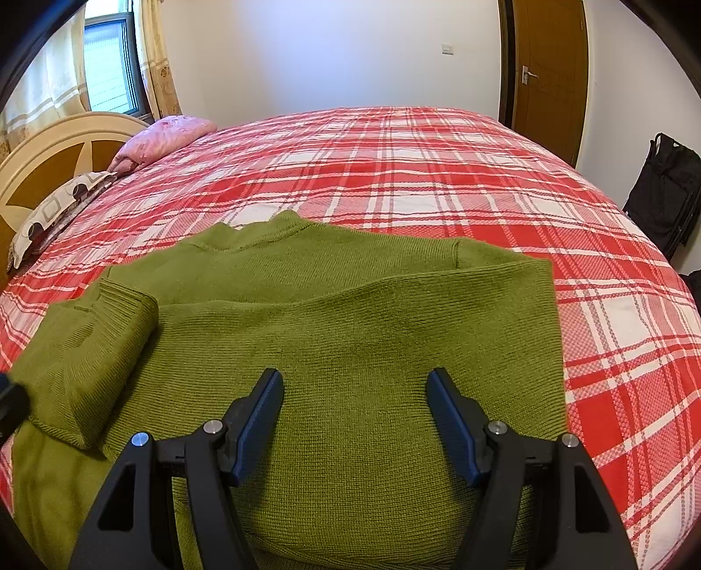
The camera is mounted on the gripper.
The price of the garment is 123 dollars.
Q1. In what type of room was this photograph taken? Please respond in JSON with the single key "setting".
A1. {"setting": "bedroom"}

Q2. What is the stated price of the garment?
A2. The stated price of the garment is 123 dollars.

Q3. Range to point (385,323) in cm? Round it.
A3. 13 cm or so.

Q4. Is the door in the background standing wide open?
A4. No, the door in the background is not standing wide open.

Q5. Guess how far the wide bed seen at (438,184) is from the lens. Measure in cm. Round it.
A5. Estimated at 27 cm.

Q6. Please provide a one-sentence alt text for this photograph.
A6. Two dark gripper fingers are positioned over a green garment lying on a bed with a red and white plaid cover.

